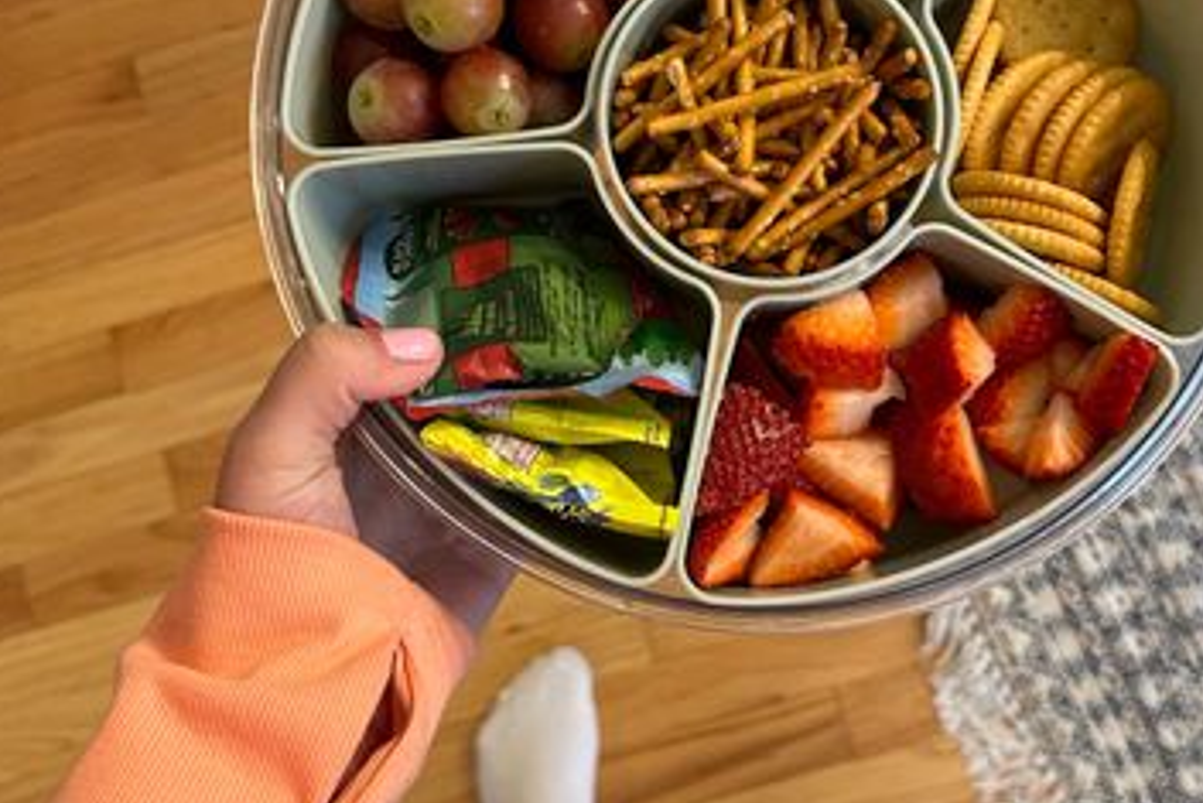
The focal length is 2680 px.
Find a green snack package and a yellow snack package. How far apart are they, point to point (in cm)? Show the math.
Green snack package: pixel (521, 305), depth ≈ 80.4 cm
Yellow snack package: pixel (555, 480), depth ≈ 80.8 cm
Difference across the image ≈ 5.3 cm
Depth difference = 80.8 − 80.4 = 0.4 cm
Total distance = √(difference across the image² + depth difference²) = √(5.3² + 0.4²) = 5.3 cm
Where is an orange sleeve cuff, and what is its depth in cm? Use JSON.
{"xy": [254, 746], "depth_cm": 76.9}
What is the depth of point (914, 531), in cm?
85.9
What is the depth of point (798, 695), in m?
1.07
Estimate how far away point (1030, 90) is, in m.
0.84
